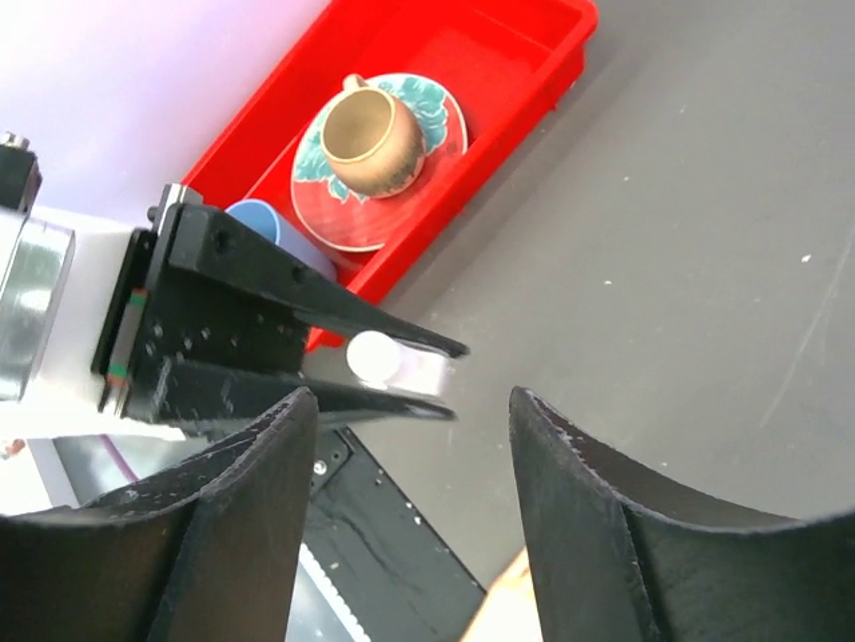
Which direction word would guide someone correctly about where the blue cup at pixel (254, 213) is relative to the brown cup at pixel (393, 150), right or left?
Left
If the blue cup at pixel (254, 213) shifted slightly left in the frame, would the horizontal distance between the blue cup at pixel (254, 213) and the brown cup at pixel (393, 150) shrink?
No
